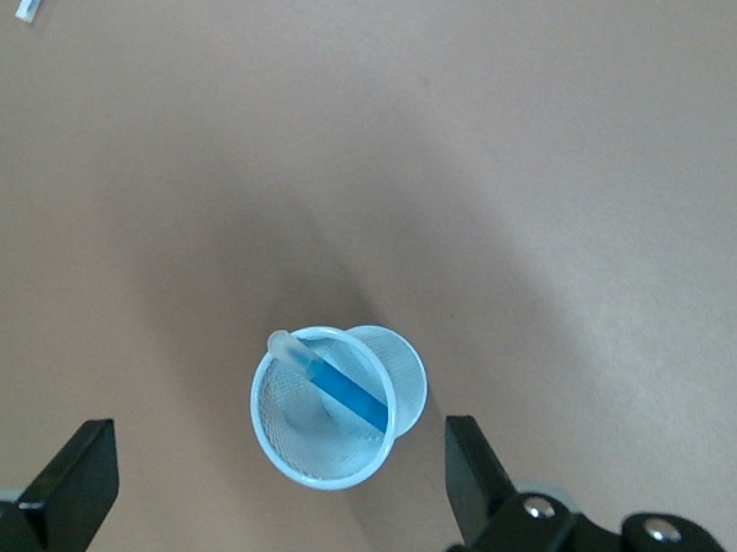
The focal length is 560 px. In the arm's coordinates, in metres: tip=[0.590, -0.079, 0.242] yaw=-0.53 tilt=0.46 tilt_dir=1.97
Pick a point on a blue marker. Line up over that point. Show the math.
Blue marker: pixel (342, 388)
Going straight down, the gripper lands at: (428, 356)
Gap right in the image: about -0.039 m
Gap up in the image: about -0.015 m
Image right, in the arm's axes = (cos(yaw), sin(yaw)) = (cos(-0.53), sin(-0.53)) = (0.863, -0.506)
Image up, in the arm's axes = (-sin(yaw), cos(yaw)) = (0.506, 0.863)
Move = gap right * image right + gap up * image up = -0.039 * (0.863, -0.506) + (-0.015) * (0.506, 0.863) = (-0.041, 0.007) m
Target = tip + move = (0.590, -0.079) + (-0.041, 0.007) = (0.549, -0.072) m
Length of the move = sqrt((-0.041)^2 + 0.007^2) = 0.042 m
Lined up to begin with (within 0.02 m)? 0.042 >= 0.02, so no
